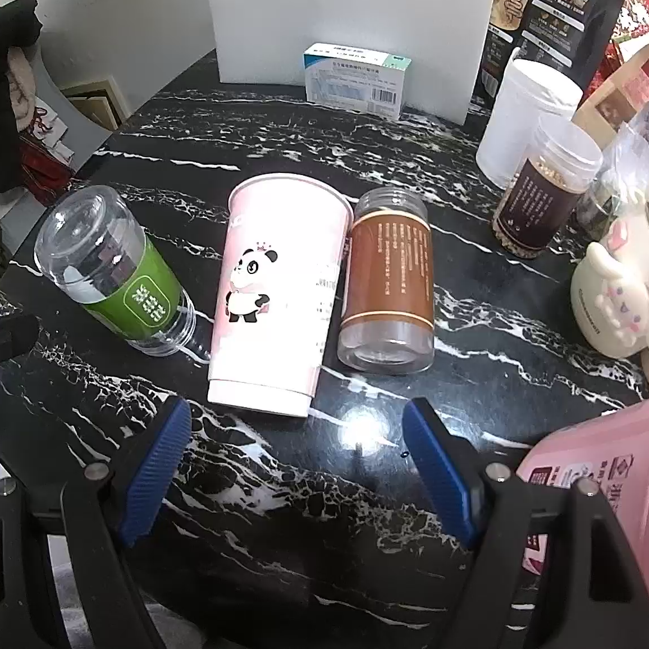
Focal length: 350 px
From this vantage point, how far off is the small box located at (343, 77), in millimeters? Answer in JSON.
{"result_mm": 334}
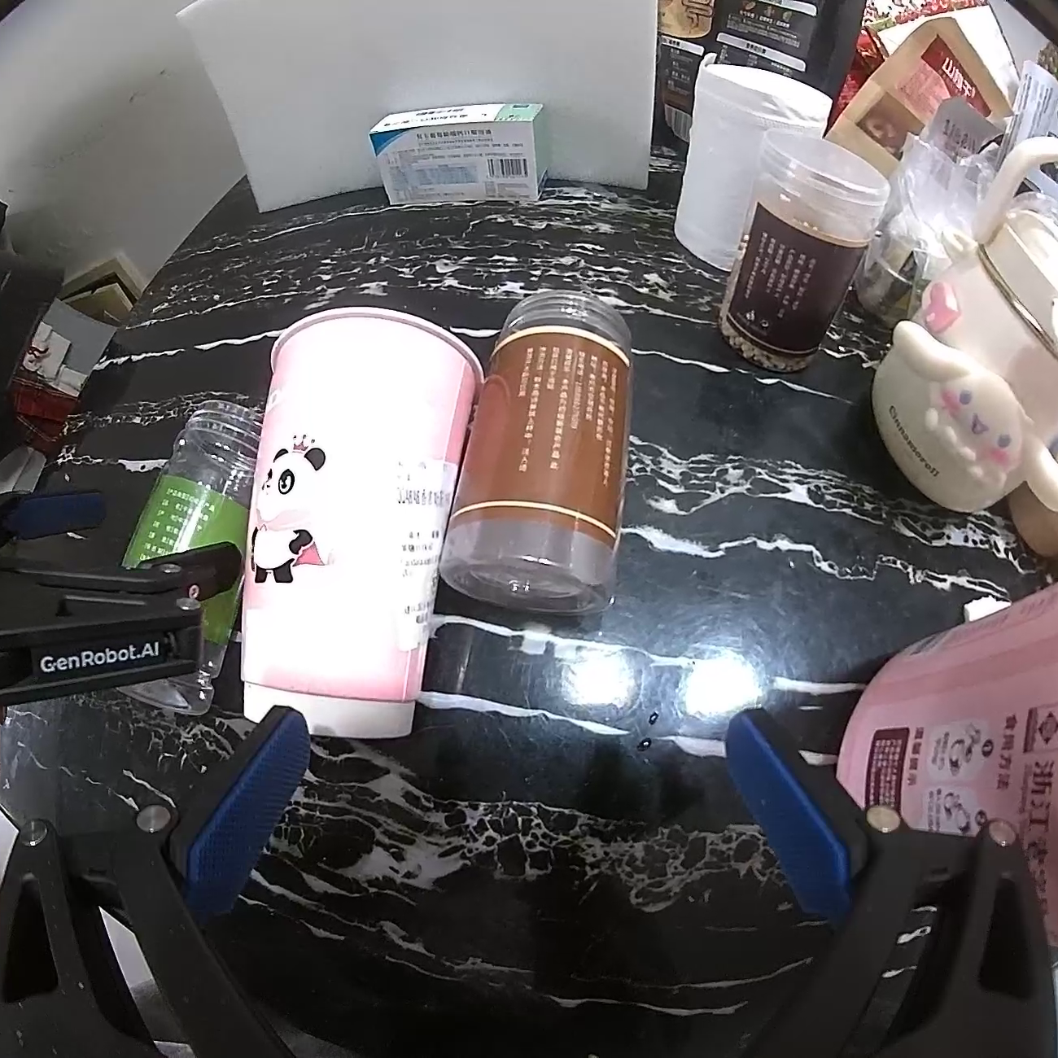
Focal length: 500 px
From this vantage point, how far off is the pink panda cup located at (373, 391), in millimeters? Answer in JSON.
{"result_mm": 150}
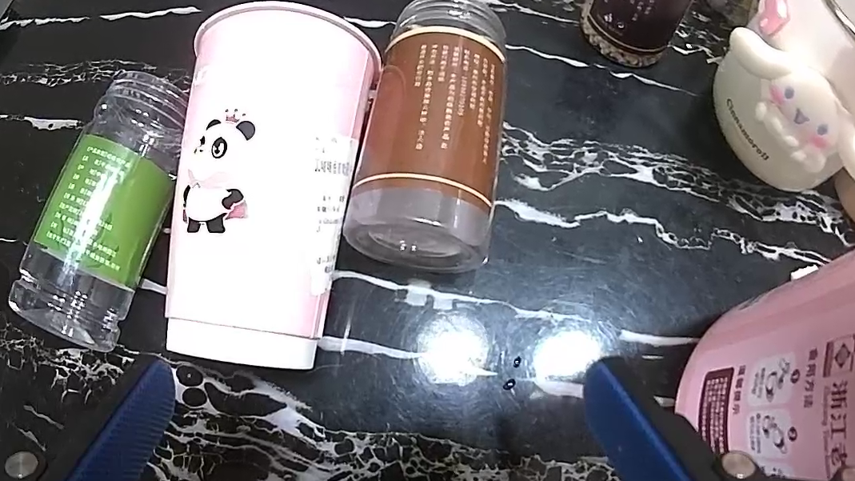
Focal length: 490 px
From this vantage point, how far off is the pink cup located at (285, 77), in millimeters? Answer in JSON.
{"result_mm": 179}
